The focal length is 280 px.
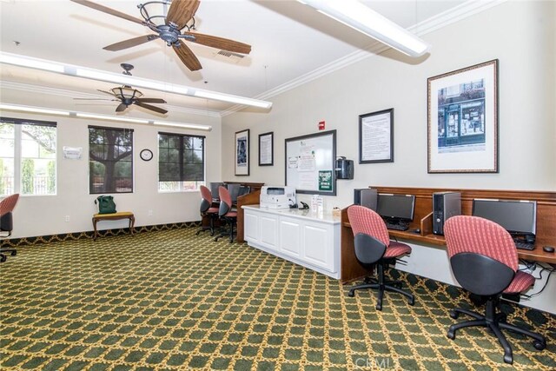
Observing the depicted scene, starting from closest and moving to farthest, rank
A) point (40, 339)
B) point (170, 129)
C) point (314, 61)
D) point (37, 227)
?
point (40, 339) < point (314, 61) < point (37, 227) < point (170, 129)

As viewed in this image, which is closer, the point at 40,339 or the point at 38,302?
the point at 40,339

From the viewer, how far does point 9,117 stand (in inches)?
207

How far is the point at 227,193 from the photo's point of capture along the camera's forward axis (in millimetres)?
5551

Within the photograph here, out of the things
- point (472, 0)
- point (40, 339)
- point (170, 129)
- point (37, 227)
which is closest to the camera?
point (40, 339)

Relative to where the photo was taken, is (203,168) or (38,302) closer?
(38,302)

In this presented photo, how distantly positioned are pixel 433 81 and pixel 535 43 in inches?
34.9

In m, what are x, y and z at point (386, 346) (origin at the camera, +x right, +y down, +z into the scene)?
(0.84, 1.25, 2.18)

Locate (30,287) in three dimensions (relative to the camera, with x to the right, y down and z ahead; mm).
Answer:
(-2936, 1207, 3326)

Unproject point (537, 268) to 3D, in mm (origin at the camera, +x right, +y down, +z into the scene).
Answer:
(2438, 784, 2633)

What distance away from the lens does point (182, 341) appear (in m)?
2.24

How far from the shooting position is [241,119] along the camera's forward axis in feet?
22.9

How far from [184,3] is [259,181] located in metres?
4.50

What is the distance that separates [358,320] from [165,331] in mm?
1709

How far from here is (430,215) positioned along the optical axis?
288 centimetres

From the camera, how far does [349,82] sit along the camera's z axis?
427cm

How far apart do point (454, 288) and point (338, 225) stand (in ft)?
4.69

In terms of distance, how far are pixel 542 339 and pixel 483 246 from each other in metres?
0.86

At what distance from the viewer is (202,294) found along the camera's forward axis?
3125mm

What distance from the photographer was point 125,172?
650 centimetres

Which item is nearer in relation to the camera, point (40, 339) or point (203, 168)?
point (40, 339)

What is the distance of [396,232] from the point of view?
9.70 ft

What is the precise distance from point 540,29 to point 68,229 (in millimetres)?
7851
